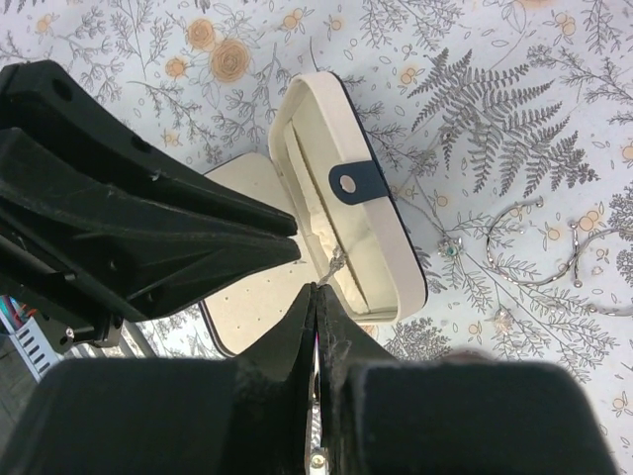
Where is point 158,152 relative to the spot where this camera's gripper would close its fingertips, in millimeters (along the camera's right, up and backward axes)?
(-68, 57, -15)

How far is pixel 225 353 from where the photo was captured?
32.8 centimetres

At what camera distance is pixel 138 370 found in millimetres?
34

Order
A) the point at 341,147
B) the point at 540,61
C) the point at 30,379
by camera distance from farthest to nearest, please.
1. the point at 30,379
2. the point at 540,61
3. the point at 341,147

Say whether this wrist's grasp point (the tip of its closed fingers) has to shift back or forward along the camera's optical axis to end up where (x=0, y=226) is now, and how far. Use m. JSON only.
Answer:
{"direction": "back", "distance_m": 0.030}

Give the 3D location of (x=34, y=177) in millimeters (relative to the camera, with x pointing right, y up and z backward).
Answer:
(-86, 19, -116)

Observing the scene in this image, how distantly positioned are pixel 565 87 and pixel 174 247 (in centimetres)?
30.8

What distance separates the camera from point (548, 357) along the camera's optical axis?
0.302 m

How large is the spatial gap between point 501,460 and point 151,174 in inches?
6.24

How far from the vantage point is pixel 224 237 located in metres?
0.164

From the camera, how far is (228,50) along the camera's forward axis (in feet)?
1.165

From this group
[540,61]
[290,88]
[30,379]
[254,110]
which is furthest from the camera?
[30,379]

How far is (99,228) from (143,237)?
0.016m

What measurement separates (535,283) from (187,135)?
331mm

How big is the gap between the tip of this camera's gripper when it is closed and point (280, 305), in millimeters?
170

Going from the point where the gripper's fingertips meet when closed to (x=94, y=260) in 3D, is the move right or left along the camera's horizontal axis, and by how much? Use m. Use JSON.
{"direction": "left", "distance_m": 0.085}

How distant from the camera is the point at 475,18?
0.308m

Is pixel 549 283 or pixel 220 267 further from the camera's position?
pixel 549 283

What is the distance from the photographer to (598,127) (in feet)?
0.954

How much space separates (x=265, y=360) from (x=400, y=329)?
0.878 feet

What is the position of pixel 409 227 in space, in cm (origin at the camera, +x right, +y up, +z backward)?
(7.5, 1.2, -32.3)

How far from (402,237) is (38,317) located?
1.297 ft

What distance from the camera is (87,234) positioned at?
14.1cm

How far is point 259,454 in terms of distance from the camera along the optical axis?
3.8 centimetres

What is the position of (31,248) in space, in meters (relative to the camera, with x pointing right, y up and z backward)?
(-0.097, -0.002, -0.128)

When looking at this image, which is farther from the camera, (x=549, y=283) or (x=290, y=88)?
(x=549, y=283)

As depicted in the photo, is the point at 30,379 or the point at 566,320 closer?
the point at 566,320
